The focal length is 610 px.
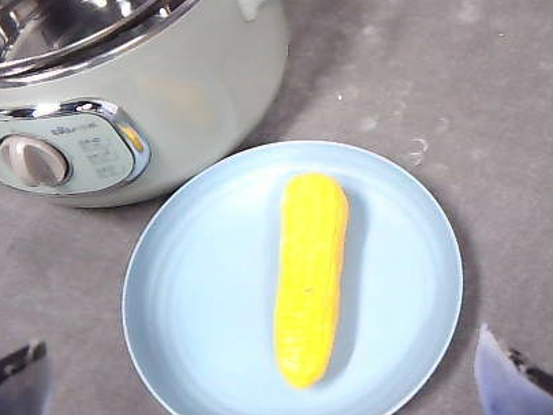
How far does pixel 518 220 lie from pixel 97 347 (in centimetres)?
27.1

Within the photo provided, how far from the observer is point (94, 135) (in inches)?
13.83

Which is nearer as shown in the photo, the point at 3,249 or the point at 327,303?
the point at 327,303

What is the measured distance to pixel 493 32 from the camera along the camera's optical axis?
18.32 inches

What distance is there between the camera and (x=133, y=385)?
14.29 inches

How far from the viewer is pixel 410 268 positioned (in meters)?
0.364

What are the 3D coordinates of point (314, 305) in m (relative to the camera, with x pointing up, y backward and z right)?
(-0.053, -0.333, 0.021)

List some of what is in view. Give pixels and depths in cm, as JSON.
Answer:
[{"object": "corn", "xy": [312, 275], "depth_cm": 34.2}, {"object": "plate", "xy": [219, 322], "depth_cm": 36.9}]

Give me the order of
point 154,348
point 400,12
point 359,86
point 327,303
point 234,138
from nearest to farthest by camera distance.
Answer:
point 327,303 < point 154,348 < point 234,138 < point 359,86 < point 400,12

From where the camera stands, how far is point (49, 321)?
400mm

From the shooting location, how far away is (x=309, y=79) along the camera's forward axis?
1.567 feet

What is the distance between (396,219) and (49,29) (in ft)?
1.018

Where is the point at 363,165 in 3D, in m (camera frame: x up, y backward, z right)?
(0.027, -0.398, 0.056)

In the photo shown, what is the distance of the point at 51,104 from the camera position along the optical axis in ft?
1.112

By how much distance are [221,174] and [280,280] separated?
99 mm

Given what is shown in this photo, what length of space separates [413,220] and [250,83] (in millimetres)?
136

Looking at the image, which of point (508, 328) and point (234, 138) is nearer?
point (508, 328)

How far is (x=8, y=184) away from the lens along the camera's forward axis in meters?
0.398
